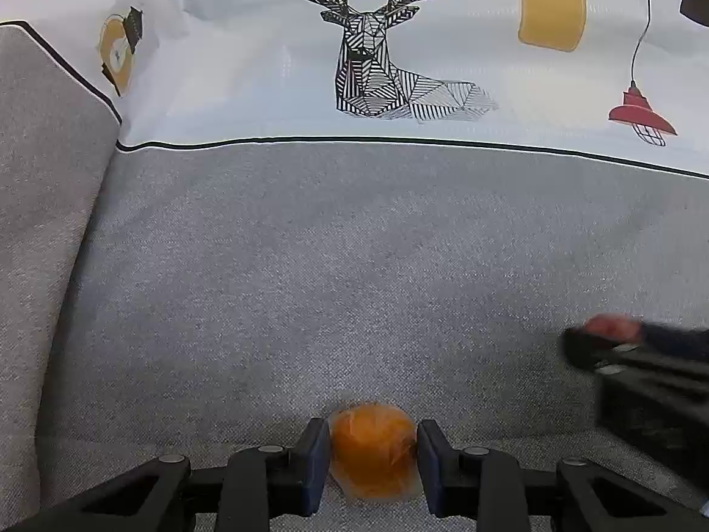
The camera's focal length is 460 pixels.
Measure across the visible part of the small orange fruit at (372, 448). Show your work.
Actual span ≈ 3.6 cm
Opposite edges: (369, 403), (377, 501)
Span in pixels = √((377 - 369)² + (501 - 403)²) = 98 px
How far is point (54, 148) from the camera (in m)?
0.188
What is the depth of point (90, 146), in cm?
22.0
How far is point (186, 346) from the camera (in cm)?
21.3
